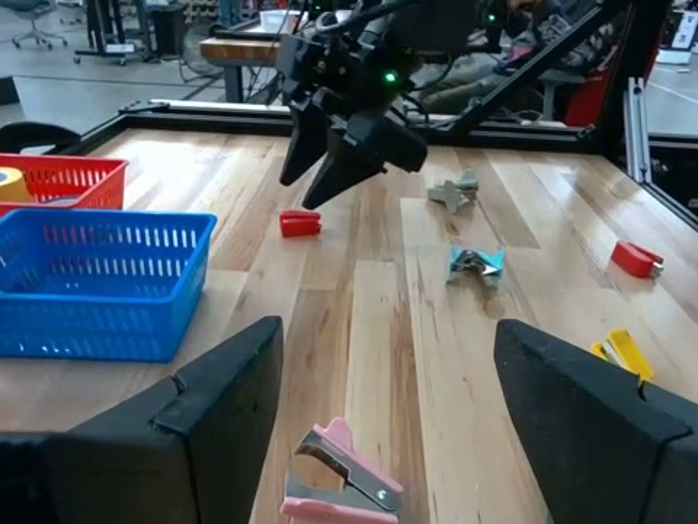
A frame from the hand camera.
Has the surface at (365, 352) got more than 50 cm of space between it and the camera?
no
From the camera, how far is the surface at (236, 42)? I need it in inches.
46.8 in
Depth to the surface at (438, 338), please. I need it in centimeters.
34.0 cm
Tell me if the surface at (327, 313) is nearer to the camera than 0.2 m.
no
